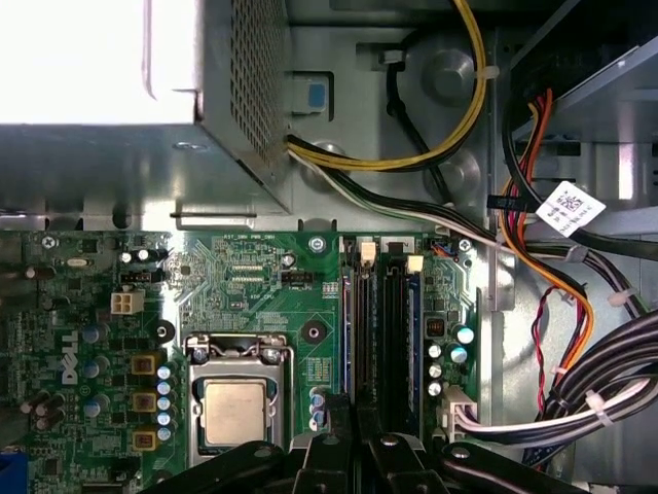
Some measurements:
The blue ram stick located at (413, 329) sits 17.5 centimetres from the camera.
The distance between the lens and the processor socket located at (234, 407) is 19.4 centimetres.
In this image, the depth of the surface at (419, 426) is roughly 18.6 centimetres.
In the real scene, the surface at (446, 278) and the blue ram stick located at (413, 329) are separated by 3.8 centimetres, point to point.
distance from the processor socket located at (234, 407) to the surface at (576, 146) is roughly 21.3 centimetres
